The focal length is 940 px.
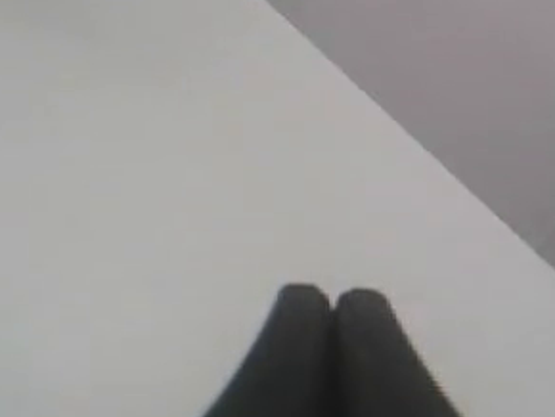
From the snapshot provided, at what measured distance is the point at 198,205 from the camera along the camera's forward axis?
0.404 m

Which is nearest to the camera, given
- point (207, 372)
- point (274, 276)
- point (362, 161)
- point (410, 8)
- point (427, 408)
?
point (427, 408)

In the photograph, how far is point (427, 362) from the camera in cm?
39.1

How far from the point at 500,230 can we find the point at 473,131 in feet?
1.590

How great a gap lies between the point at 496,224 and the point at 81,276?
0.225 meters

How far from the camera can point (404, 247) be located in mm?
439

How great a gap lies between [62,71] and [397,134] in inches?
7.09

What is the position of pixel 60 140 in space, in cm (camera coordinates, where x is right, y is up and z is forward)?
(-9.1, 2.9, 40.0)

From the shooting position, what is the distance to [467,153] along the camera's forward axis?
0.959 meters

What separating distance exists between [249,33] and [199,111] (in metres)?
0.090

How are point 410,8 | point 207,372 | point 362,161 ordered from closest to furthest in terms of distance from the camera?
point 207,372 < point 362,161 < point 410,8

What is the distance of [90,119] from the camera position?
416 mm

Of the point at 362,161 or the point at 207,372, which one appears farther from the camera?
the point at 362,161

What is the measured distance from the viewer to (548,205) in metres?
0.921

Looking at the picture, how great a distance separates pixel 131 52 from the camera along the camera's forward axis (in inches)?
18.28

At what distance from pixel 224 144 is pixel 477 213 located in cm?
13.7

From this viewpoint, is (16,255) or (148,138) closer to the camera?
(16,255)

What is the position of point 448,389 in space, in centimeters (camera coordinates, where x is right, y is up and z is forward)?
(6.9, -7.2, 38.4)

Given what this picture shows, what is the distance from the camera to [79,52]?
448 millimetres

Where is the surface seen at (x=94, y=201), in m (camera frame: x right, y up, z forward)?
(-0.072, 0.003, 0.382)

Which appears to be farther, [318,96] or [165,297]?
[318,96]

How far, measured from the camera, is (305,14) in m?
1.047

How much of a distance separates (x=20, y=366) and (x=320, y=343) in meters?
0.235
